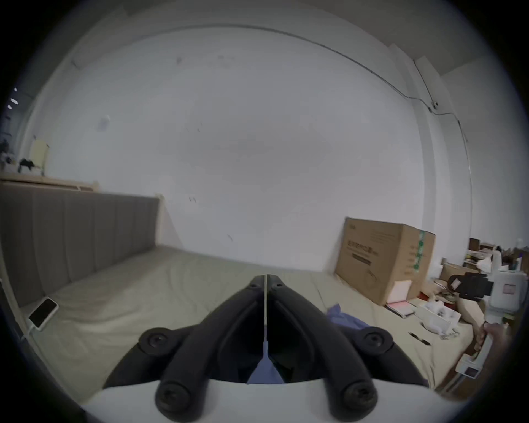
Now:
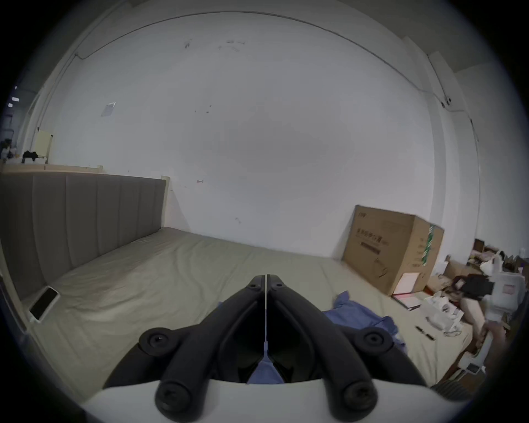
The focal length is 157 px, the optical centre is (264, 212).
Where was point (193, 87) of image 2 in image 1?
[186, 106]
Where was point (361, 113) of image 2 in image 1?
[348, 128]
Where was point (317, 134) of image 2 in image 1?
[305, 151]
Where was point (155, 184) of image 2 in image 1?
[149, 202]
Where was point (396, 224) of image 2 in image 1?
[385, 235]
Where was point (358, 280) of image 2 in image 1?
[350, 291]
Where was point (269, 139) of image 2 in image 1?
[259, 158]
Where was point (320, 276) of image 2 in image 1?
[311, 289]
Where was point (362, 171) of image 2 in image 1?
[351, 185]
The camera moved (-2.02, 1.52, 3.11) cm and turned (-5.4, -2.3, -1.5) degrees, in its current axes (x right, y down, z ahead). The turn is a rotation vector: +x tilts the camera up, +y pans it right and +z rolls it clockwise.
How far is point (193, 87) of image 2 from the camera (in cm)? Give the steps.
Same point in image 1: (186, 106)
Lens distortion: too large to triangulate
Depth by eye ≈ 96.0 cm
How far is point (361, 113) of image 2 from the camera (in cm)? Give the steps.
Same point in image 1: (348, 128)
Lens distortion: too large to triangulate
Depth by eye ≈ 108.1 cm
